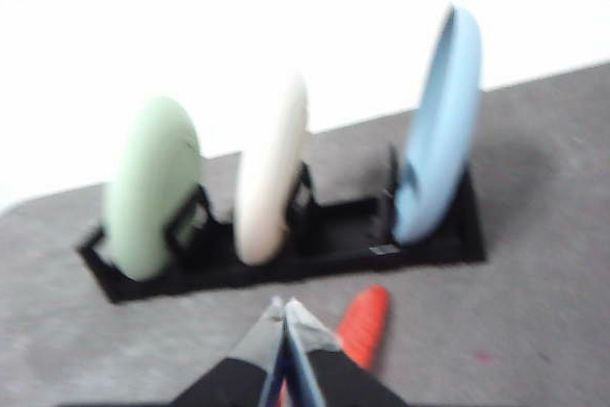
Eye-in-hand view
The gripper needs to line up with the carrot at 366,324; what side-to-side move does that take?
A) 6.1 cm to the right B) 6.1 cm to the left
A

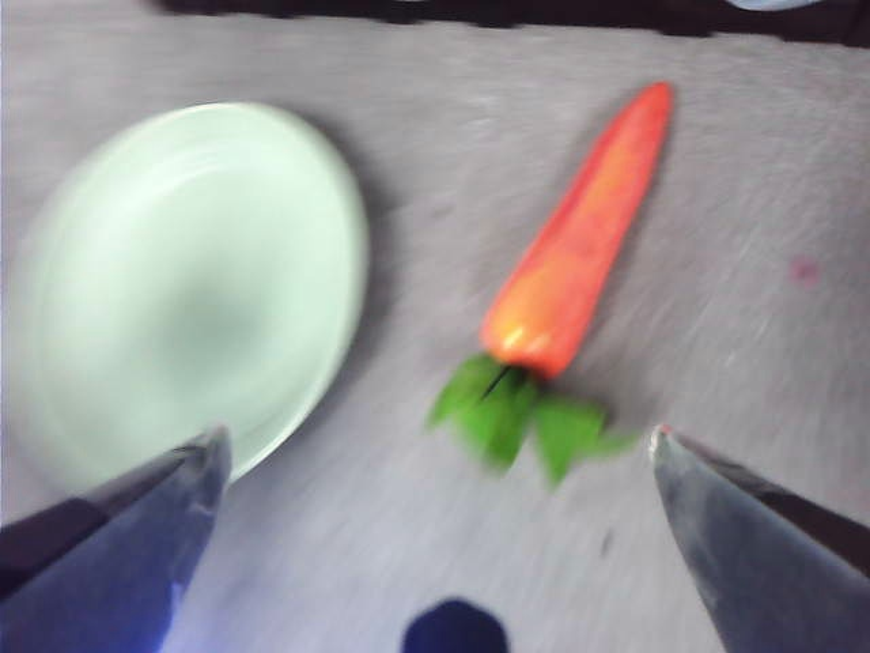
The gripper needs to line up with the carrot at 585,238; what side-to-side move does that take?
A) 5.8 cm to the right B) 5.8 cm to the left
A

